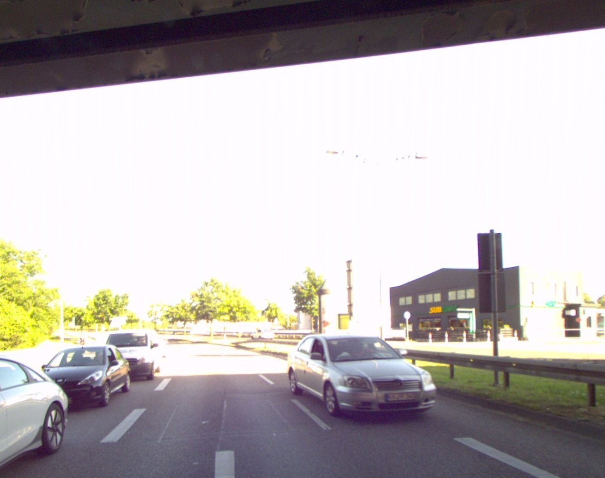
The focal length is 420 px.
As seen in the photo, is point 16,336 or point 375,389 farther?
point 16,336

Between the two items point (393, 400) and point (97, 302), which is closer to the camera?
point (393, 400)

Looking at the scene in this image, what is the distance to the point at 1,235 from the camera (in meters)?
56.2

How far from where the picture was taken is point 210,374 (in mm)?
16148

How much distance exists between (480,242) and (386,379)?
175 inches

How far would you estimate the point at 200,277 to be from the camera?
198ft

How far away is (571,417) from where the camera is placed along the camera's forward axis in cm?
673

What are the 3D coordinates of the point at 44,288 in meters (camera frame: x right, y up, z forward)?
(-34.43, -6.15, 52.57)

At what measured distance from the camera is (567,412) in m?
7.10

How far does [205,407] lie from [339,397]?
11.1 feet

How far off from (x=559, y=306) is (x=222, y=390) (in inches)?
1773

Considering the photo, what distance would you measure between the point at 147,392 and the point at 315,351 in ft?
20.0

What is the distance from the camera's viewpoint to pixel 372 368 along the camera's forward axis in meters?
7.88

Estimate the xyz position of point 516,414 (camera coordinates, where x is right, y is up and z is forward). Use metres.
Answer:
(3.57, -2.94, 7.18)

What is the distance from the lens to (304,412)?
8155 millimetres

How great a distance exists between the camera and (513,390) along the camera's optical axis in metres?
10.1

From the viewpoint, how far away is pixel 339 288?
80.5 ft

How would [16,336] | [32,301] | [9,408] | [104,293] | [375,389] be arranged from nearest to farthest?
[9,408] → [375,389] → [16,336] → [32,301] → [104,293]

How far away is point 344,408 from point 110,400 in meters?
5.71

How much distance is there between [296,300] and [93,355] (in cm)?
4721

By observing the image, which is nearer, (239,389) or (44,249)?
(239,389)

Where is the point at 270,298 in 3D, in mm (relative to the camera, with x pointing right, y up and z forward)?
(-5327, -9258, 66502)

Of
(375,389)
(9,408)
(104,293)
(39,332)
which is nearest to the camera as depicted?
(9,408)
